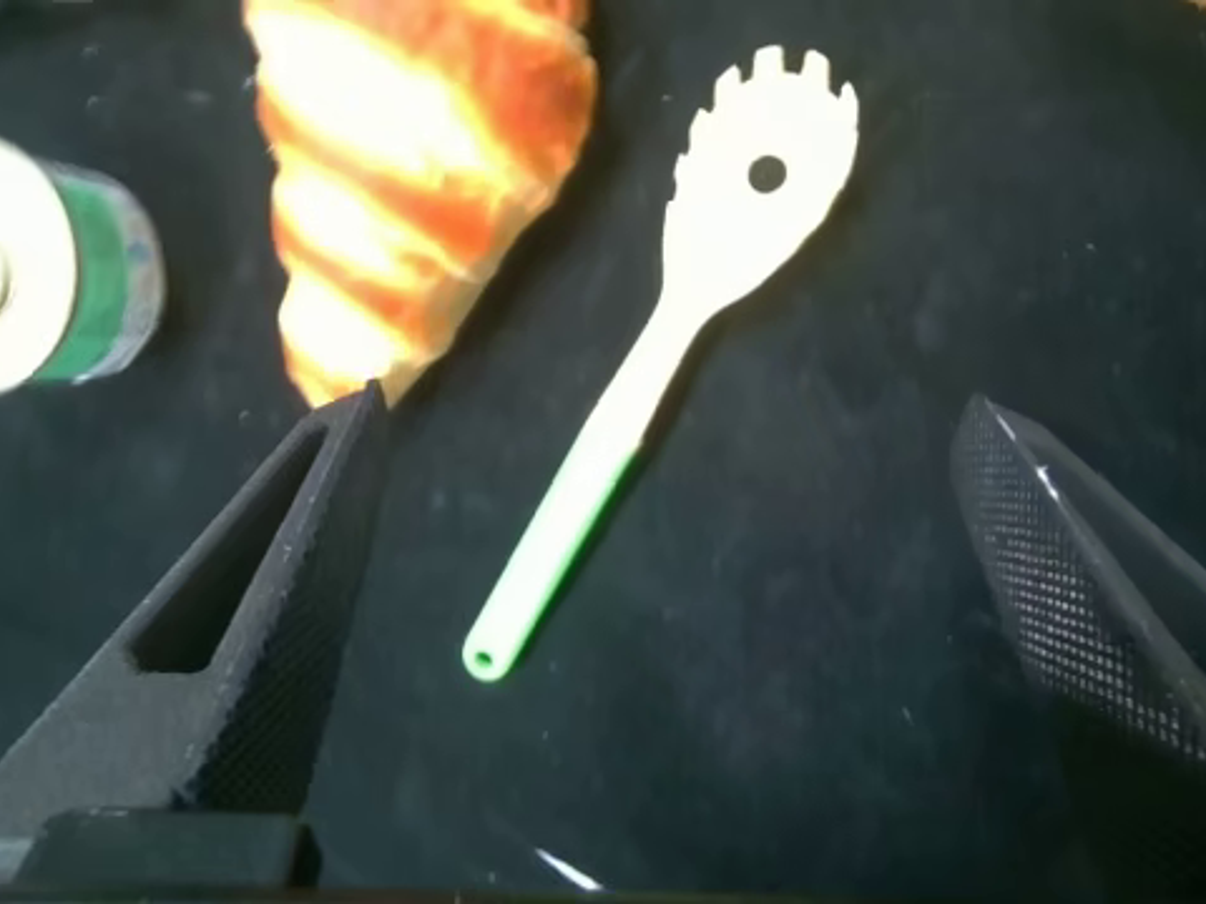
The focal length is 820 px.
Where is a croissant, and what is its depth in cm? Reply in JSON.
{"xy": [423, 91], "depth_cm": 17.2}
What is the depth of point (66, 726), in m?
0.077
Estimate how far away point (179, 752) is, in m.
0.075
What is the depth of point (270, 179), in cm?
22.4
